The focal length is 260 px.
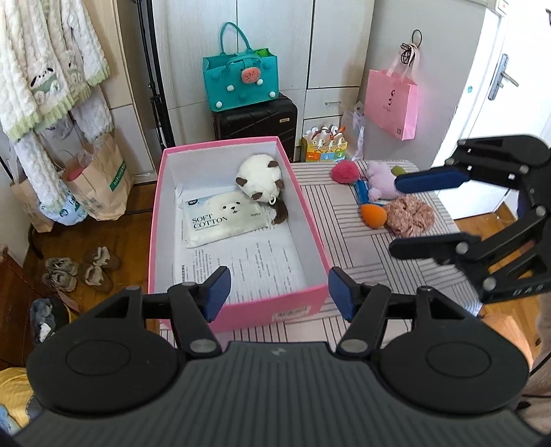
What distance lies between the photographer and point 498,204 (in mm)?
1330

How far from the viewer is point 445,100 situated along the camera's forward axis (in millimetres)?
770

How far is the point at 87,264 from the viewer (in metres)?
0.998

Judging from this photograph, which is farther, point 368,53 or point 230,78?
point 368,53

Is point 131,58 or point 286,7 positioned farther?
point 131,58

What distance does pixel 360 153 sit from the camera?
1459mm

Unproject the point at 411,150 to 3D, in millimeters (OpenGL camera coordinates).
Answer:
(616, 284, -1047)

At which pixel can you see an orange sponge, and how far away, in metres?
(374, 215), 0.443 metres

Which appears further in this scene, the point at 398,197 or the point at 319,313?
the point at 398,197

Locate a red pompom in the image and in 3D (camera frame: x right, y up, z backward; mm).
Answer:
(345,172), at (140, 82, -511)

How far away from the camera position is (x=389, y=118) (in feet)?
3.407

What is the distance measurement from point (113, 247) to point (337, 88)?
57.40 inches

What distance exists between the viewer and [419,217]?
1.432 feet

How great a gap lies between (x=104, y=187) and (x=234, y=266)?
89.5 centimetres

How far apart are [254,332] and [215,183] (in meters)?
0.284

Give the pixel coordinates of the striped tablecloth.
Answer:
[362,254]

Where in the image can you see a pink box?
(157, 220)

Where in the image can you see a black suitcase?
(255, 120)

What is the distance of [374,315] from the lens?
0.078 meters

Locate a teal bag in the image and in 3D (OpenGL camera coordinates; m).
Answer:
[239,83], at (-0.145, 0.502, -0.901)

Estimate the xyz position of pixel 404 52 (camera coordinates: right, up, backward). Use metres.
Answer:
(0.547, 0.690, -0.846)

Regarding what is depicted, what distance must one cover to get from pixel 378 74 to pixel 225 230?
106.3cm

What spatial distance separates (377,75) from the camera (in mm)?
1020
